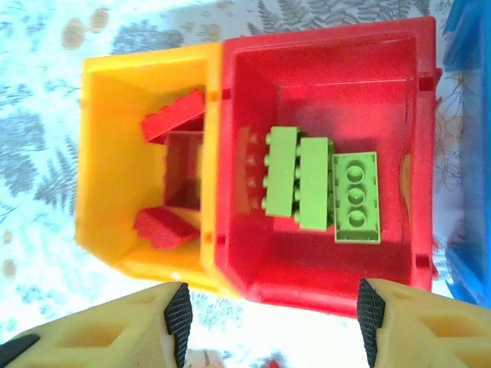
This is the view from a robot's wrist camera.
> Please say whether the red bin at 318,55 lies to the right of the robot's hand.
Yep.
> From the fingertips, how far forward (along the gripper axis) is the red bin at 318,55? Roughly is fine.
Around 14 cm.
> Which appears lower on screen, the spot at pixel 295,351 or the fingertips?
The spot at pixel 295,351.
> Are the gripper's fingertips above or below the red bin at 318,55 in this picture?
Below.
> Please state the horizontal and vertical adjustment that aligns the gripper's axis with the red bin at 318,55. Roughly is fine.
Right by 3 cm and up by 5 cm.
